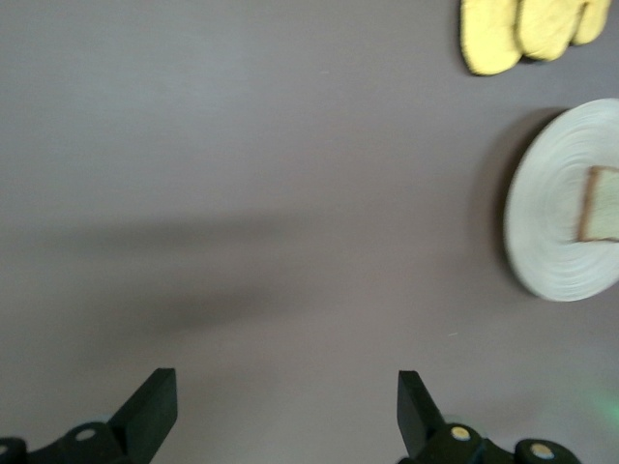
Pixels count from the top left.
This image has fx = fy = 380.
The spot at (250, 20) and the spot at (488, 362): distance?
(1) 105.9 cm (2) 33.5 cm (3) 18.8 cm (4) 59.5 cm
(4)
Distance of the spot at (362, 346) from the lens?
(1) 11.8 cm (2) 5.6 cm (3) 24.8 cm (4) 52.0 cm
(4)
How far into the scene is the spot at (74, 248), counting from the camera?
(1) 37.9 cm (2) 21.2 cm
(1)
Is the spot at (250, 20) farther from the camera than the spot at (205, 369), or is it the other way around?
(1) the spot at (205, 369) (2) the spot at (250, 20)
(1)
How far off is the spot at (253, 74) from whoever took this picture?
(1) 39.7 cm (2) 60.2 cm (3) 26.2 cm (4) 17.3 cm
(1)
